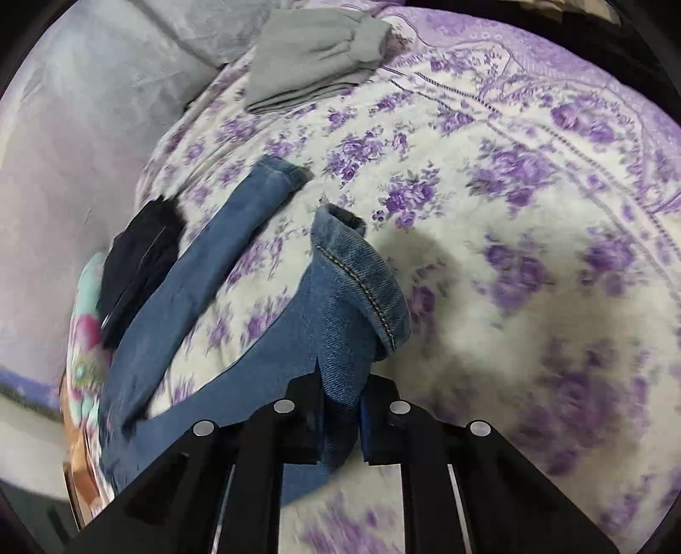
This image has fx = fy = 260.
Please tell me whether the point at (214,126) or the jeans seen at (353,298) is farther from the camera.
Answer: The more distant is the point at (214,126).
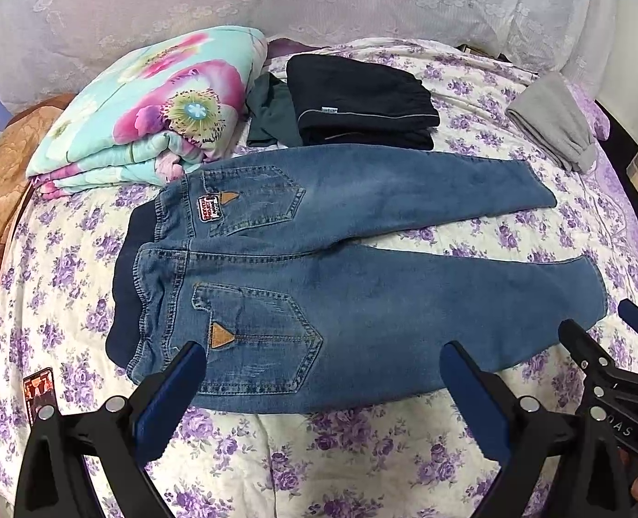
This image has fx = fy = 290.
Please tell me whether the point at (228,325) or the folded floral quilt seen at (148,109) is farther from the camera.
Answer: The more distant is the folded floral quilt seen at (148,109).
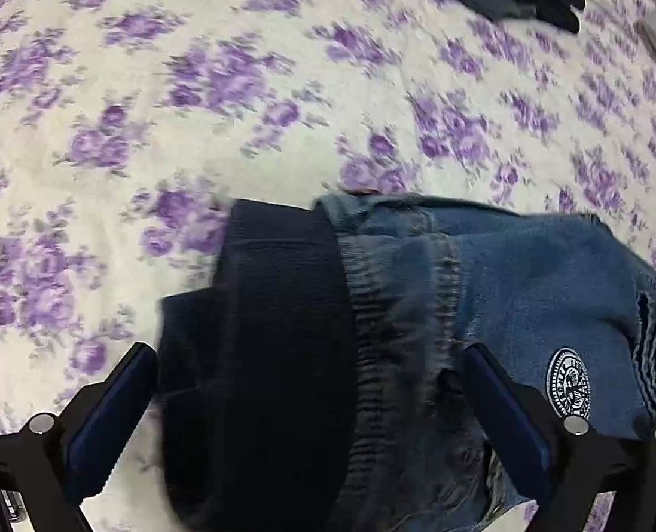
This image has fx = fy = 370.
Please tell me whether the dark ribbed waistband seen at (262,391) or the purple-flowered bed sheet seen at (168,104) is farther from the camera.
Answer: The more distant is the purple-flowered bed sheet.
